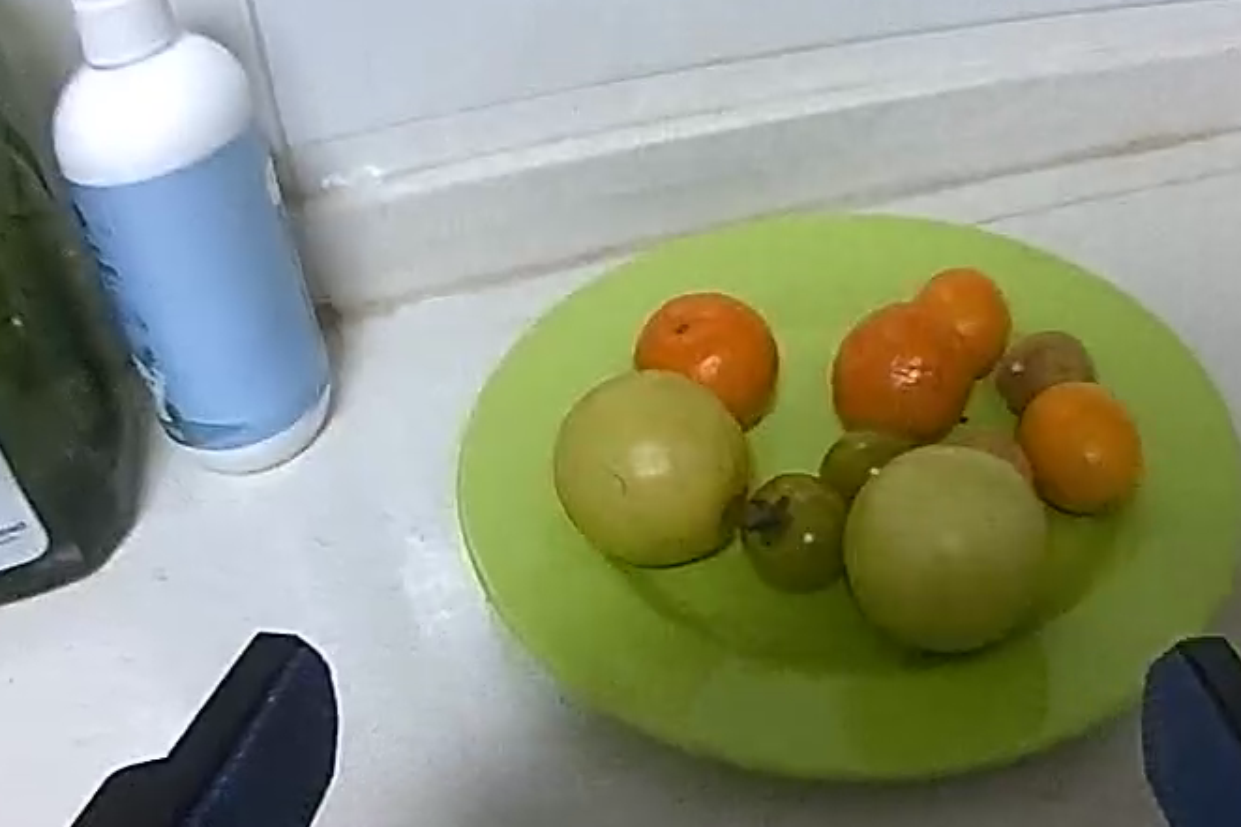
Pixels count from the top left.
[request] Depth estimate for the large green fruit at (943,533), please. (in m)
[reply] 0.255m
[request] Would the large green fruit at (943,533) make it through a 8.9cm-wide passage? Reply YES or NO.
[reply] YES
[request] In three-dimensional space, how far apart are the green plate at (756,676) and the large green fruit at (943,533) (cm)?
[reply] 5.6cm
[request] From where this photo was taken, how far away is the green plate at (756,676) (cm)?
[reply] 26.3cm
